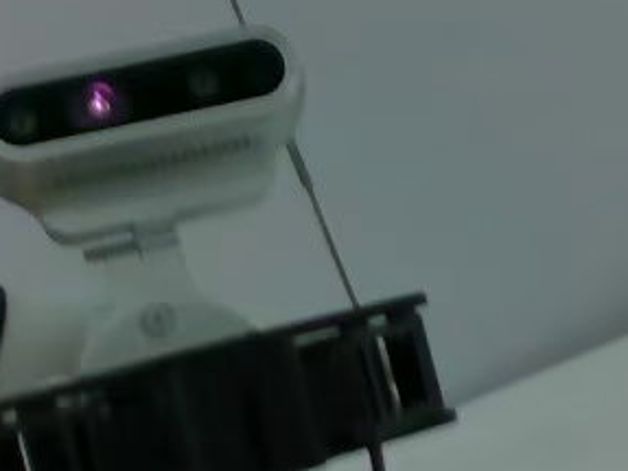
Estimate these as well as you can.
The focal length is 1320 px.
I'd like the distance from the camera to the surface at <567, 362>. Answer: 811 millimeters
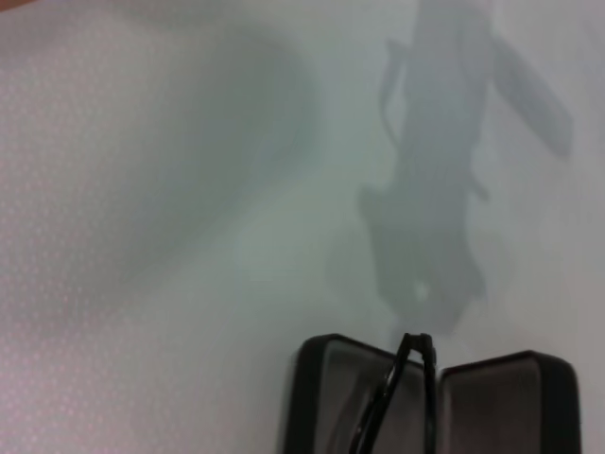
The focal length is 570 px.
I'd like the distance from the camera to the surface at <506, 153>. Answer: 358 millimeters
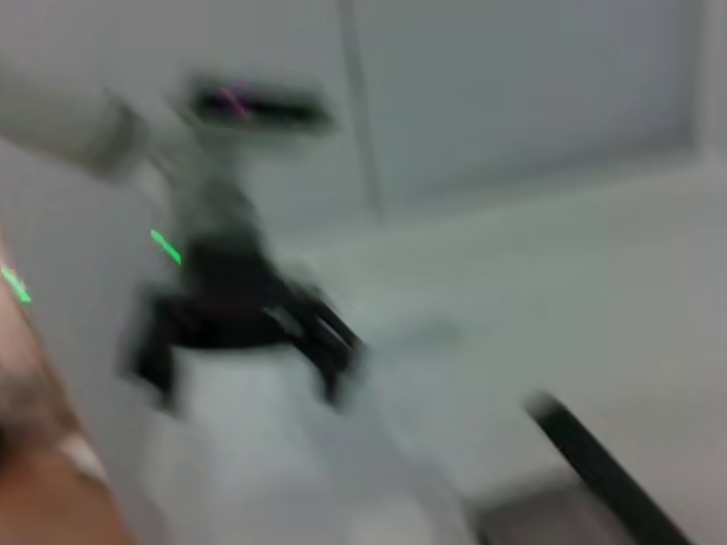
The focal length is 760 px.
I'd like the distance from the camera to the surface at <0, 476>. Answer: 1393 millimeters
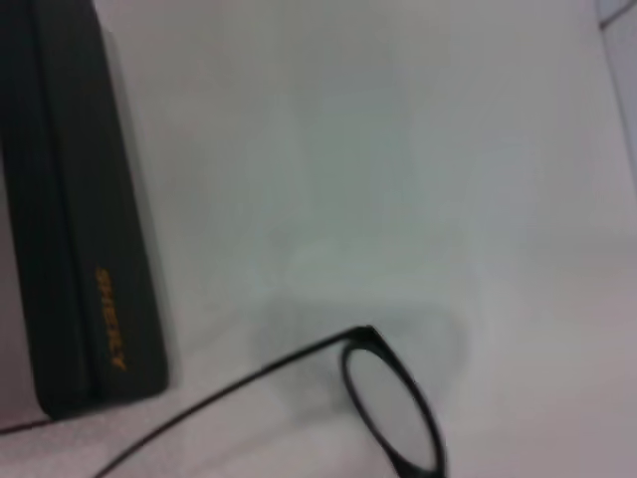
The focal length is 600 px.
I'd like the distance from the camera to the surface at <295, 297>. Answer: 302 millimeters
